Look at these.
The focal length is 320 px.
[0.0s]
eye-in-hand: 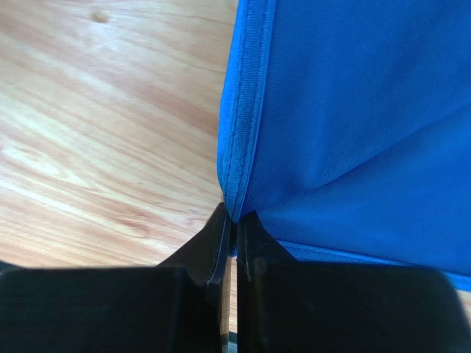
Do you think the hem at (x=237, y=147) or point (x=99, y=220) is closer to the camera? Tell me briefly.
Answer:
The hem at (x=237, y=147), it seems.
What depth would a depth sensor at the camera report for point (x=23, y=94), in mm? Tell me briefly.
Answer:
Approximately 125 mm.
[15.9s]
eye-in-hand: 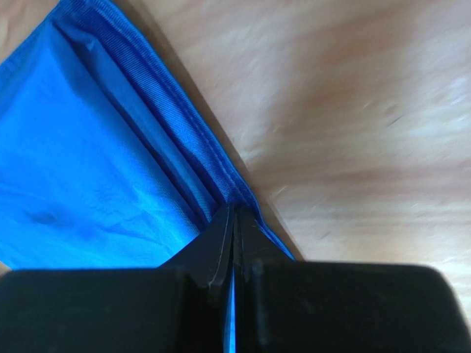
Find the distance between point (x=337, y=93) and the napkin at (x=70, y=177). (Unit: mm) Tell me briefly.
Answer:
The distance is about 147 mm.
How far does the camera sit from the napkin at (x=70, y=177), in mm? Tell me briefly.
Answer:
About 176 mm.
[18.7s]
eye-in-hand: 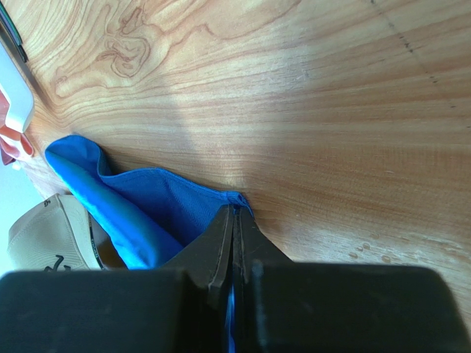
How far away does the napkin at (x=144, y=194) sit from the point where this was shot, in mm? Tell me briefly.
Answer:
The camera is 200 mm from the napkin at (x=144, y=194).
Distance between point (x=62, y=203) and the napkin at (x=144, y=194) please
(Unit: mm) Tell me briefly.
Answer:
Straight line: 322 mm.
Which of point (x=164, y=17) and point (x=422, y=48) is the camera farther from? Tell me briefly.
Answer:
Point (x=164, y=17) lies farther out.
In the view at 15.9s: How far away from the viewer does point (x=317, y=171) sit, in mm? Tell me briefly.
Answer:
Approximately 124 mm.
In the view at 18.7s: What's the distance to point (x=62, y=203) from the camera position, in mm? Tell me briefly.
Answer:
The camera is 456 mm from point (x=62, y=203).
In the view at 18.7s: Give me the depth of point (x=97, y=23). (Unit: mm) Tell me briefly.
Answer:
It's about 160 mm away.
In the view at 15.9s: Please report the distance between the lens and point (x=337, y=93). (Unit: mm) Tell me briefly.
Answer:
Somewhere near 104 mm.
